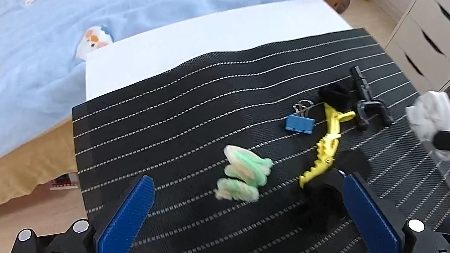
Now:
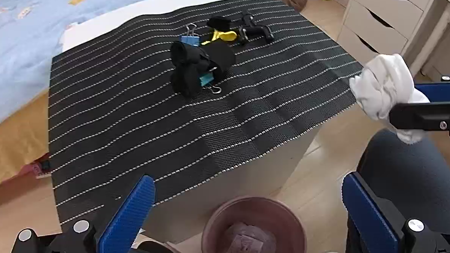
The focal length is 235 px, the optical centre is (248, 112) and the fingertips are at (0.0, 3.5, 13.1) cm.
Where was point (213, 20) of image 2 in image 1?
[330, 91]
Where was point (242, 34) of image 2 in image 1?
[361, 115]
